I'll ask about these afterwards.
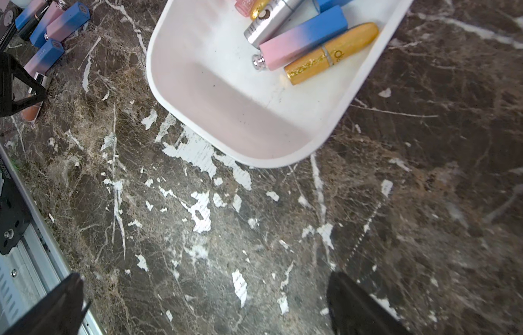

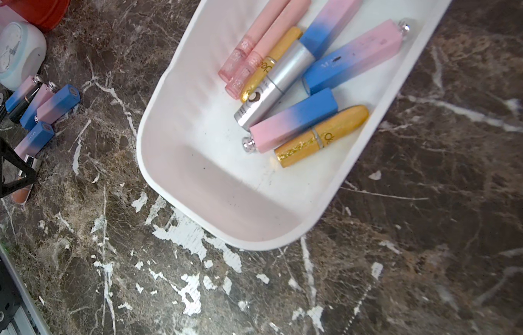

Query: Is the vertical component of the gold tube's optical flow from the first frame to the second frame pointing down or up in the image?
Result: down
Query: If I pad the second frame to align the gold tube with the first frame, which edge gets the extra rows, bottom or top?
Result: bottom
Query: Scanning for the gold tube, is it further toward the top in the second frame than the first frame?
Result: no
